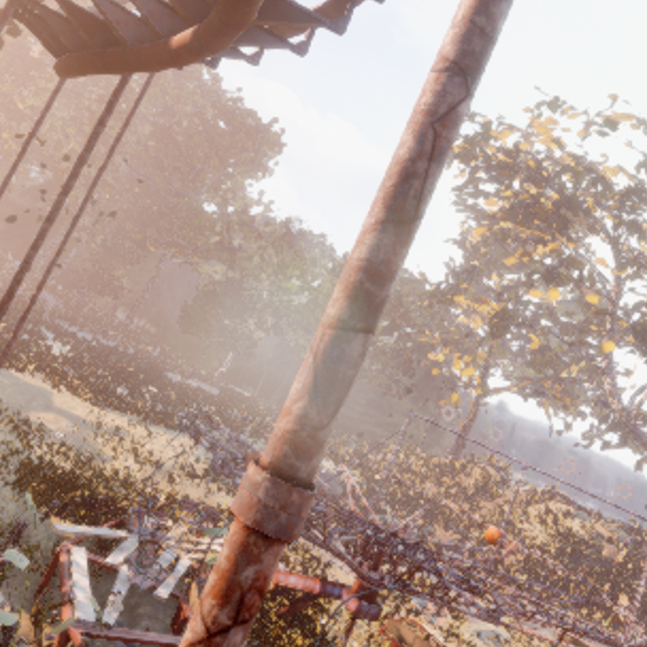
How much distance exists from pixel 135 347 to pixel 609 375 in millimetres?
37004

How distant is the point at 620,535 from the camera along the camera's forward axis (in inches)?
1666

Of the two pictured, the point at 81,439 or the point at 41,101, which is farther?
the point at 41,101

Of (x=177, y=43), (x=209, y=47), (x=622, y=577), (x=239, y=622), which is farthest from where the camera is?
(x=622, y=577)

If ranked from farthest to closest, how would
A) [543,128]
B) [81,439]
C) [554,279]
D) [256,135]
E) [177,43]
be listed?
[256,135]
[554,279]
[543,128]
[81,439]
[177,43]

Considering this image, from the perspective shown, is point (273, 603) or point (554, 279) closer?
point (273, 603)

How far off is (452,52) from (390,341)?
7925 centimetres

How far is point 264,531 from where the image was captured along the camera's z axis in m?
1.88

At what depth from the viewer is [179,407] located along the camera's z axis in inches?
1480

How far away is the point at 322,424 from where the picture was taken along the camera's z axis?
193cm

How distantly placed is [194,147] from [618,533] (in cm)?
5064

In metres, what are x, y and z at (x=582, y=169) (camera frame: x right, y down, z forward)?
(13.68, -8.36, 35.46)

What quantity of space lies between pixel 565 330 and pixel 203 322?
34.0m

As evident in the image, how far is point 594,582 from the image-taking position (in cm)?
3816

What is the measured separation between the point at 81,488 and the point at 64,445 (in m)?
3.70

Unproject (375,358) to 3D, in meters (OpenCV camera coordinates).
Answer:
(5.46, 3.12, 73.67)

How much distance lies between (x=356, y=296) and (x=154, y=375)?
146 feet

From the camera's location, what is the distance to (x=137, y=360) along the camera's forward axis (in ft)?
168

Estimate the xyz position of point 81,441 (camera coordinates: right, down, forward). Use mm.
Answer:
(-8613, 3978, 25006)

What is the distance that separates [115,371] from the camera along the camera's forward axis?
39.8 m

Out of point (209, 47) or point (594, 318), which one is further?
point (594, 318)

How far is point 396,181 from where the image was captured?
6.44 ft

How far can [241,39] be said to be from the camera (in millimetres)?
7123
